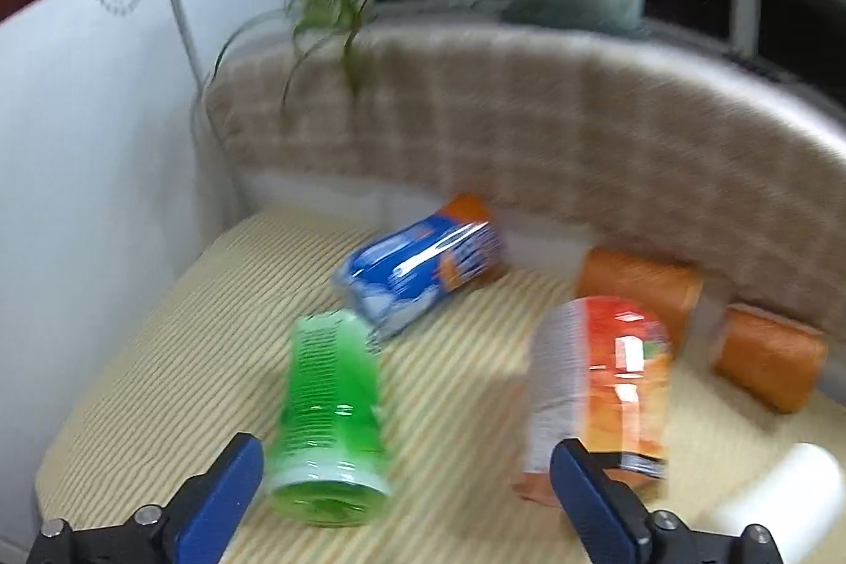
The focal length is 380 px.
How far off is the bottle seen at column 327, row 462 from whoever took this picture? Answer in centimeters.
16 cm.
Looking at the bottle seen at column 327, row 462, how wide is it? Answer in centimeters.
5 cm.
